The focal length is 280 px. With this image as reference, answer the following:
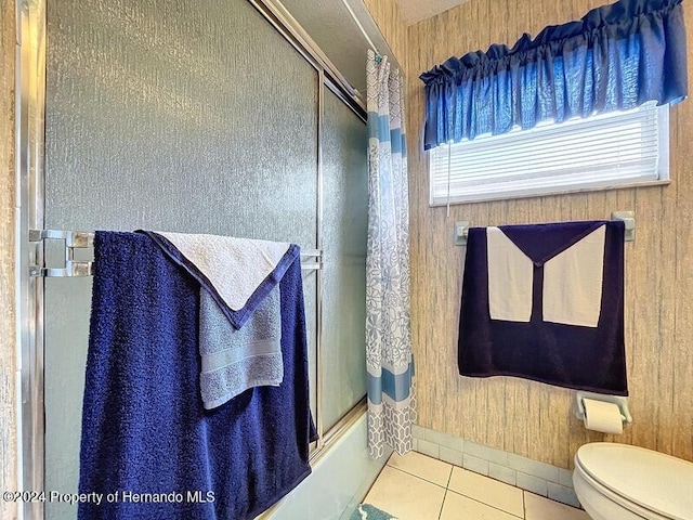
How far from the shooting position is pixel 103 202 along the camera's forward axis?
56 cm

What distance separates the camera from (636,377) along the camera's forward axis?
119 centimetres

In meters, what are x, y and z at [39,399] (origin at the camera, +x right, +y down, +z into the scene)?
(-0.51, 0.23, 0.46)

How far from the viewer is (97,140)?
547 mm

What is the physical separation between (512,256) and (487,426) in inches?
35.4

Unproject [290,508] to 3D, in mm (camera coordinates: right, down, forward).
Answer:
(-175, 778, 874)

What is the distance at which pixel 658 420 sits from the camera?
115cm

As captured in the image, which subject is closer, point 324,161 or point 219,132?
point 219,132

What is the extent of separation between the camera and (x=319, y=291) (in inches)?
45.8

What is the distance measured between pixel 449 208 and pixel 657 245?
0.84 metres

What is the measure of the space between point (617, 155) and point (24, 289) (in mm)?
1946

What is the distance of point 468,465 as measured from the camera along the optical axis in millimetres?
1502

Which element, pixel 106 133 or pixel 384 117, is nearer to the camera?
pixel 106 133

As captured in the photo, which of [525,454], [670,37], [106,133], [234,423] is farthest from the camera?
[525,454]

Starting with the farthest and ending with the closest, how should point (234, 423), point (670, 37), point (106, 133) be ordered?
1. point (670, 37)
2. point (234, 423)
3. point (106, 133)

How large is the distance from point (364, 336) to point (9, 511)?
50.2 inches

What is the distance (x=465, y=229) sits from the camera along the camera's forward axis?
1479 mm

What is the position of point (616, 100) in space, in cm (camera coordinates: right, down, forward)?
(112, -66, 116)

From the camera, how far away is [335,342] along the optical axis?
4.22 ft

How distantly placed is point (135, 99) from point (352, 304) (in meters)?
1.12

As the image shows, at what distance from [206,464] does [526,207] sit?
1580 mm

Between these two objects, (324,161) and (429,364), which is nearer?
(324,161)

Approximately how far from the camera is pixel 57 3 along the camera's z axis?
0.49 m
